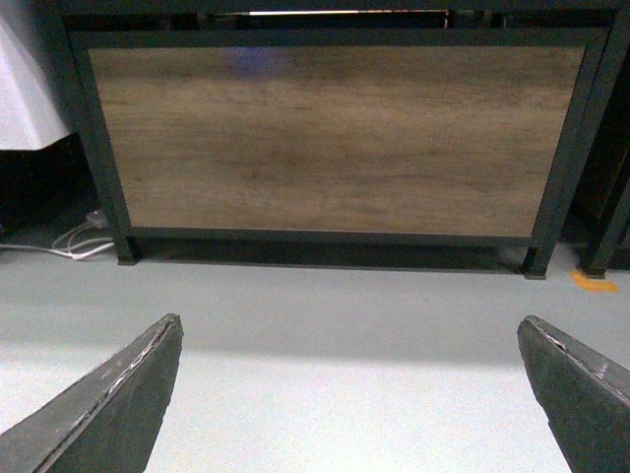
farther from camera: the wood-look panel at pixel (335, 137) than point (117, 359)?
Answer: Yes
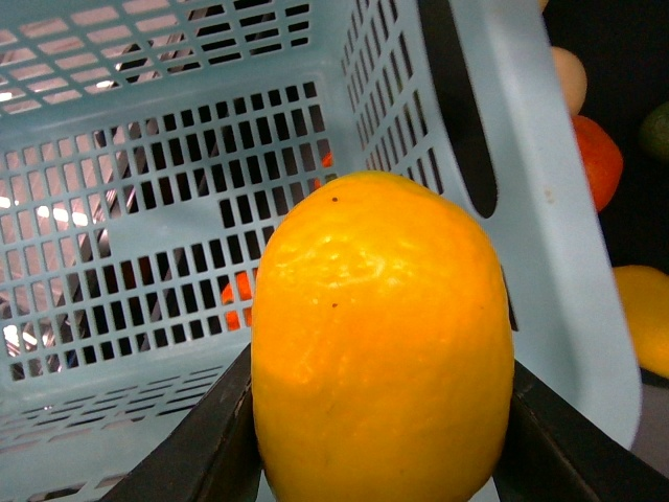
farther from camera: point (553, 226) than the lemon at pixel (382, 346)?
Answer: Yes
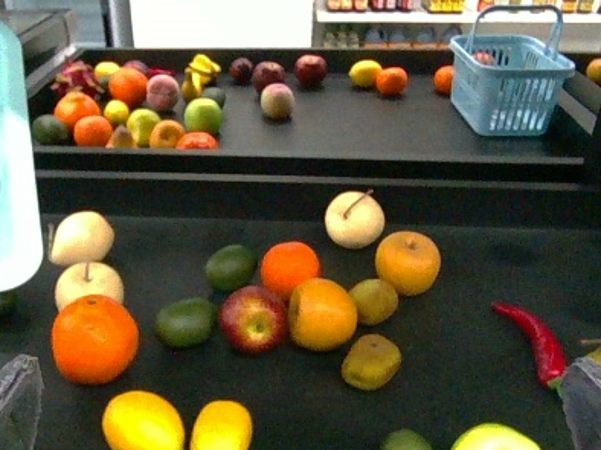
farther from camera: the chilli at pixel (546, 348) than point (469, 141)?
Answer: No
